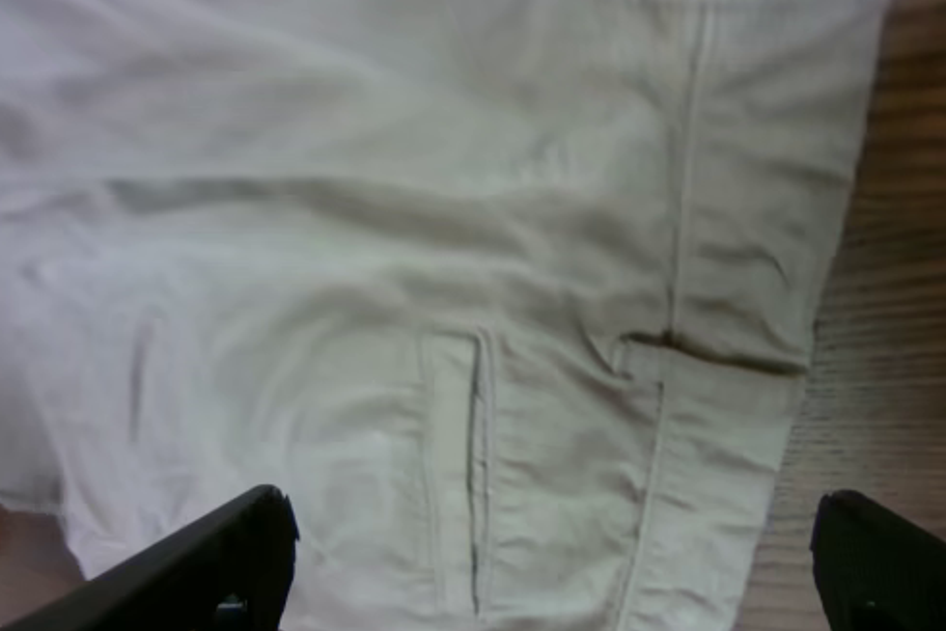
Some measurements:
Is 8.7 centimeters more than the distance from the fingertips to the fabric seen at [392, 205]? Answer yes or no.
No
